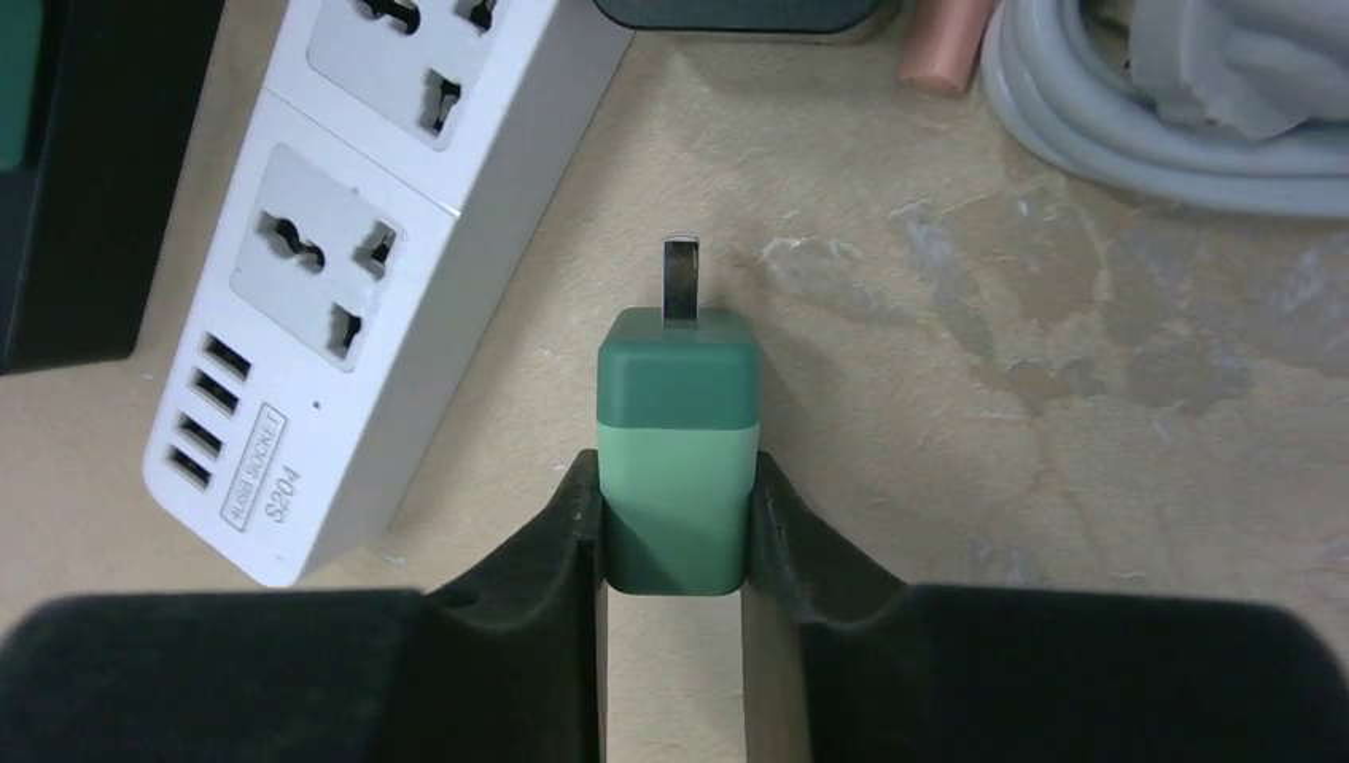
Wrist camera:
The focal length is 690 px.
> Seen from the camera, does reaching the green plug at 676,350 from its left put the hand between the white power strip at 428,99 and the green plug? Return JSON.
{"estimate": "yes"}
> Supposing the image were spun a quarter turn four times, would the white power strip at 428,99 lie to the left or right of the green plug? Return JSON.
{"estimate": "left"}
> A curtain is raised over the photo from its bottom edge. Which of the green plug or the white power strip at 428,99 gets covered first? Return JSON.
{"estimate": "the green plug"}
